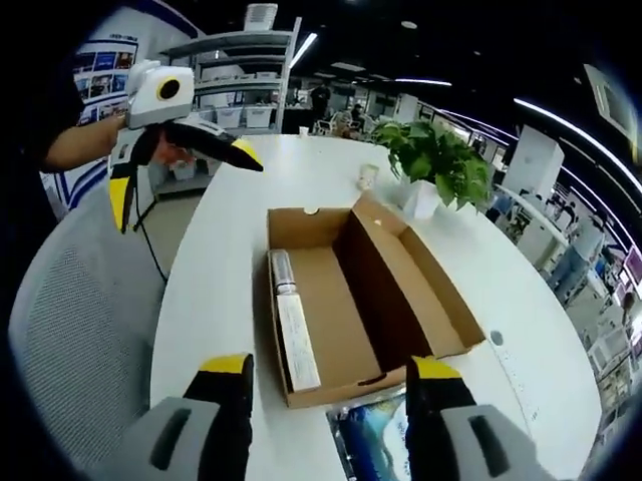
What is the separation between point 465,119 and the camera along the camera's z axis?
4.108 m

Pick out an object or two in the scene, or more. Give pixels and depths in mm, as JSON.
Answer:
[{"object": "long white table", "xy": [216, 261], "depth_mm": 351}, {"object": "brown cardboard shoe box", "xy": [346, 291], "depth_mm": 352}, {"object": "pale slim carton", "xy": [296, 338], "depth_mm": 208}]

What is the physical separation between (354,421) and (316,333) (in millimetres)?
136

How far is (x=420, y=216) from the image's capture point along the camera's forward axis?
62.5 centimetres

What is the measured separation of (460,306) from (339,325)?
0.213m

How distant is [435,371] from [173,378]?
0.957 feet

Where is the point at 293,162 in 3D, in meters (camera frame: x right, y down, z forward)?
(-0.156, -0.410, 0.824)

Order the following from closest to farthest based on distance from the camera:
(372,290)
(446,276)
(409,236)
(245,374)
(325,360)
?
(245,374) < (325,360) < (372,290) < (446,276) < (409,236)

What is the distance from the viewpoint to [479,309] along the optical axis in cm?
36.9

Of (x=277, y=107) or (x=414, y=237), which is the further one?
(x=277, y=107)

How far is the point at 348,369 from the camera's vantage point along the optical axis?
24.9 cm

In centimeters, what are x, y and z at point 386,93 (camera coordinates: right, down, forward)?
(166.6, -489.7, 466.9)

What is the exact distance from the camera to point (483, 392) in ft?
0.743

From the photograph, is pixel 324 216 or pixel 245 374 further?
pixel 324 216

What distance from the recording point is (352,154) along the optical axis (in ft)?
3.664

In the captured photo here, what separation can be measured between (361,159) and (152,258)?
1063 mm

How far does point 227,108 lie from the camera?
1534 mm

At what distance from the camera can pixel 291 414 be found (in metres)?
0.195
